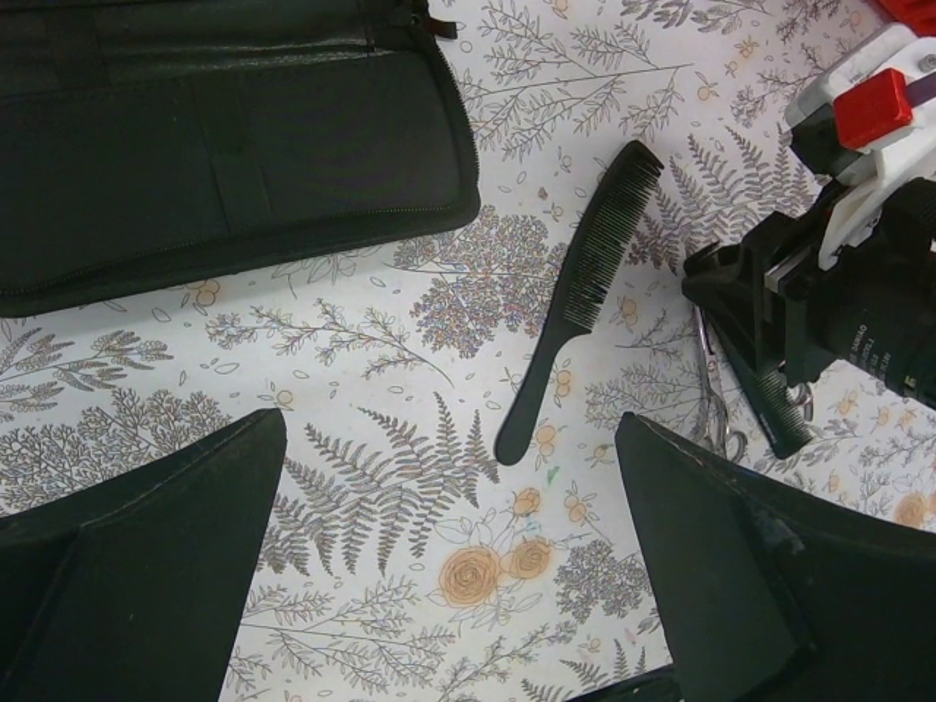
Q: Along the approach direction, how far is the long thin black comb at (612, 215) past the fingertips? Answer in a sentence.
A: Along the tool axis, the long thin black comb at (612, 215) sits beyond the tool tip by 200 mm.
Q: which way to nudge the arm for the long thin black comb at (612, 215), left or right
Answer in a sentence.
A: To grasp the long thin black comb at (612, 215), the jaws have to slide right.
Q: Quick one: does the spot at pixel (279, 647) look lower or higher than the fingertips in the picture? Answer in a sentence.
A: In the picture, the spot at pixel (279, 647) appears lower than the fingertips.
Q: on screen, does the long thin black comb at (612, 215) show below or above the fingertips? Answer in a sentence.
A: In the image, the long thin black comb at (612, 215) is above the fingertips.
